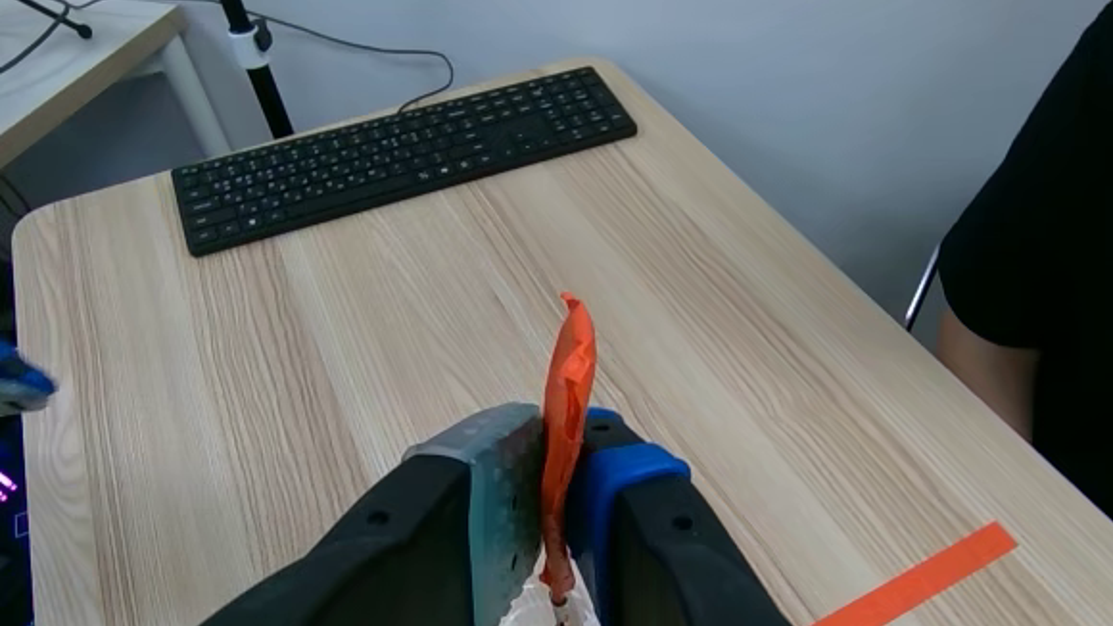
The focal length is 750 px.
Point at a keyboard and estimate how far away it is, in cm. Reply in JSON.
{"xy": [304, 181], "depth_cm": 67.1}
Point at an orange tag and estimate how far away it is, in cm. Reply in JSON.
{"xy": [572, 363], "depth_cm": 11.0}
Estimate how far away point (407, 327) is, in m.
0.582
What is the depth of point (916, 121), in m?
0.812
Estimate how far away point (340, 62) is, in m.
0.907
